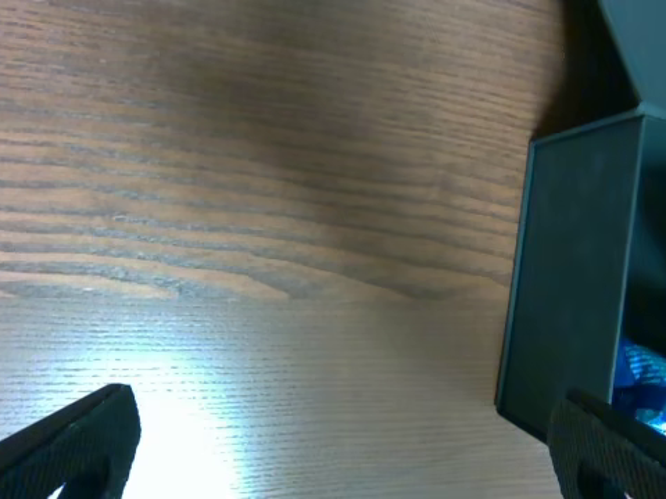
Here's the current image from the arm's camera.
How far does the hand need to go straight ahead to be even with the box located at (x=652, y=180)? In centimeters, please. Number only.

24.3

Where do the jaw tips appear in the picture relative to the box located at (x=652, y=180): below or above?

below

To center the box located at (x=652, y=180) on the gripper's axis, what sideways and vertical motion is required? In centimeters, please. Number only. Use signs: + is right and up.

[22.7, -2.6]

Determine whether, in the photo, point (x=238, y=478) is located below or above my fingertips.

below

